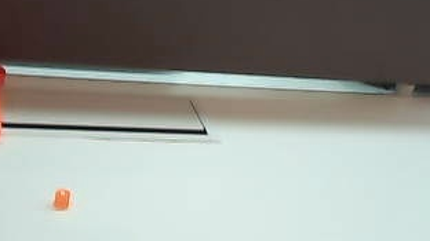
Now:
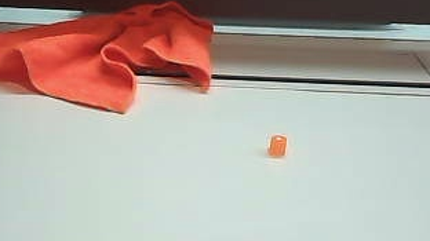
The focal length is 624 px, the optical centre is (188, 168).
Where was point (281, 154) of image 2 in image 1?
[65, 208]
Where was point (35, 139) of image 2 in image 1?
out of view
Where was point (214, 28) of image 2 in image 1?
[5, 70]
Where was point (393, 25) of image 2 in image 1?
[172, 72]
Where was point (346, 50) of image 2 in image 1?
[131, 95]
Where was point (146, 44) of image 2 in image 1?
out of view
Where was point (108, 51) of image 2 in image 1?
out of view
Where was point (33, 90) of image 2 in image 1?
out of view
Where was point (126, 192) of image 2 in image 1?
out of view
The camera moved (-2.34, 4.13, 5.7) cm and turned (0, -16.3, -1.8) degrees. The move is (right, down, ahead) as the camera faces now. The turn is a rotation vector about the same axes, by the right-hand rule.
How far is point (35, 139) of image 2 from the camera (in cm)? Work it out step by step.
Match in image 1: out of view, so can't triangulate
Depth by eye ≈ 47.6 cm
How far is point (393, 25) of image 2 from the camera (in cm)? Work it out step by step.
Match in image 1: (172, 72)
Lens distortion: small
Corrected for the turn = (172, 72) rotated by (0, 16.3, 1.8) degrees = (356, 71)
Disparity in y = 71 − 25 = 46 px
Pixels from centre = 71 − 168 = -97 px
Depth = (focal length × move down − pixels from centre × move ahead) ÷ disparity = (624 × 4.13 − (-97) × 5.7) ÷ 46 = (2577.12 − (-552.9)) ÷ 46 = 3130.02 ÷ 46 = 68.0 cm
